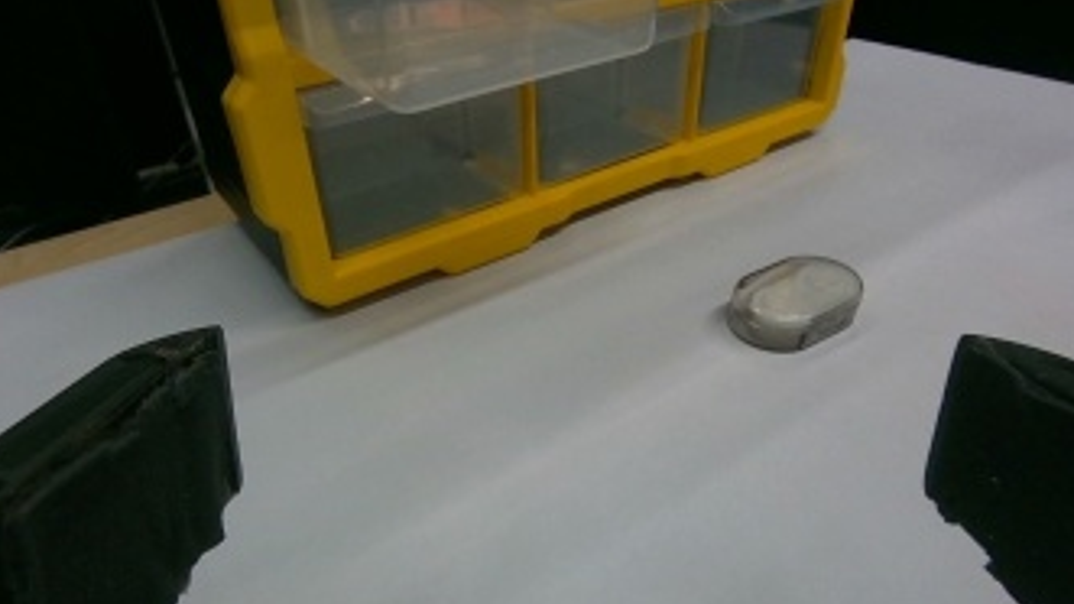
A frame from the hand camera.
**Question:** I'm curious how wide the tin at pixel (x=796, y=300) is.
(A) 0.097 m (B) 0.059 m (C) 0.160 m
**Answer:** B

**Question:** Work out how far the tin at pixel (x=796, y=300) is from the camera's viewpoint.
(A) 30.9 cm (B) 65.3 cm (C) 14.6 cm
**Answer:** A

